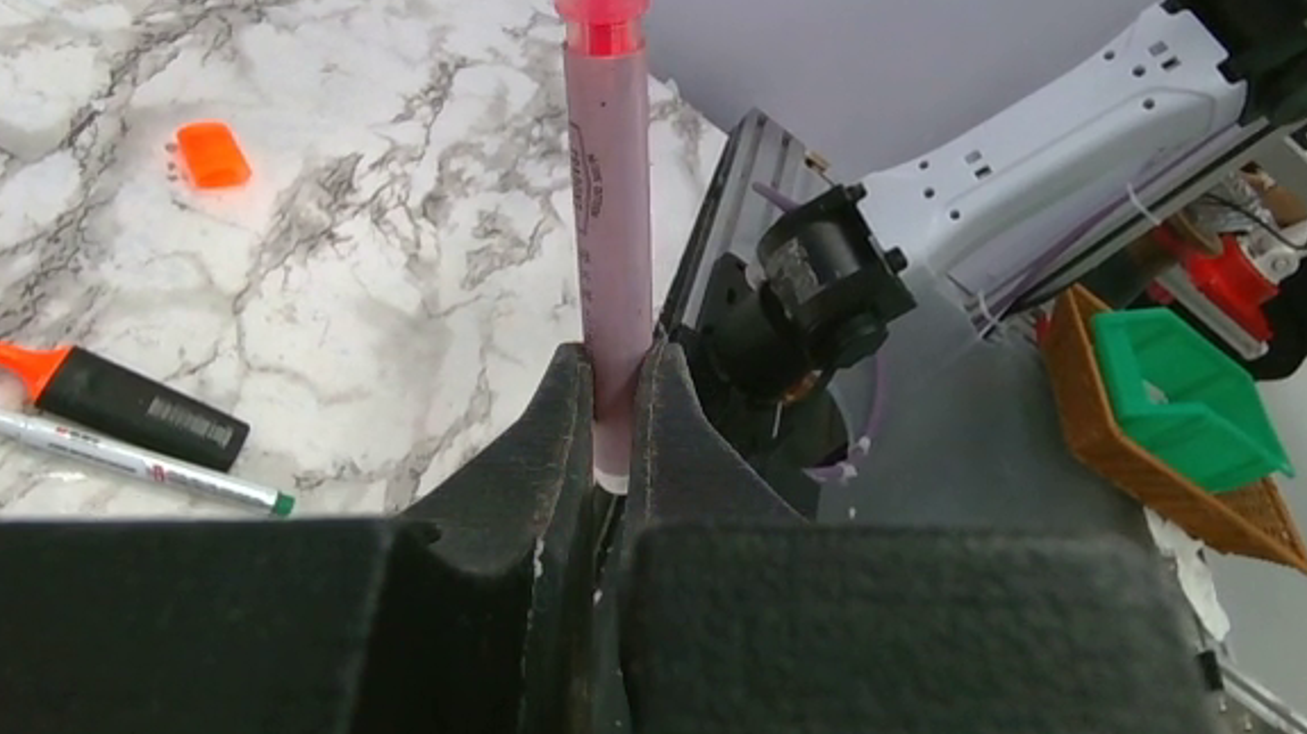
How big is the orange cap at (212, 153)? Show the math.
Physical size: about 3.5 cm
Endpoints: (203, 124), (224, 187)
Apparent size = sqrt((224 - 203)^2 + (187 - 124)^2) = 66 px
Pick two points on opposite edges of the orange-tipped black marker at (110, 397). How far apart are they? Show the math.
Physical size: about 2.4 cm
Endpoints: (98, 429), (122, 368)
Apparent size = sqrt((122 - 98)^2 + (429 - 368)^2) = 66 px
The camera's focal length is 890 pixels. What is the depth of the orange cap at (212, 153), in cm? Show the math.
Distance = focal length * physical size / apparent size = 890 * 3.5 / 66 = 47.2 cm
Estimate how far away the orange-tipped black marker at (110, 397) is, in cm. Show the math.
Distance = focal length * physical size / apparent size = 890 * 2.4 / 66 = 32.4 cm
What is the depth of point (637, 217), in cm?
12.6
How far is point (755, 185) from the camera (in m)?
0.750
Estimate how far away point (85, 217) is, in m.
0.393
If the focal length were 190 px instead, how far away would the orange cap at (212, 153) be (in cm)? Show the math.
Distance = focal length * physical size / apparent size = 190 * 3.5 / 66 = 10.1 cm
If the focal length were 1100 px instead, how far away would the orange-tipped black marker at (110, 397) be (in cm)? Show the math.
Distance = focal length * physical size / apparent size = 1100 * 2.4 / 66 = 40.0 cm
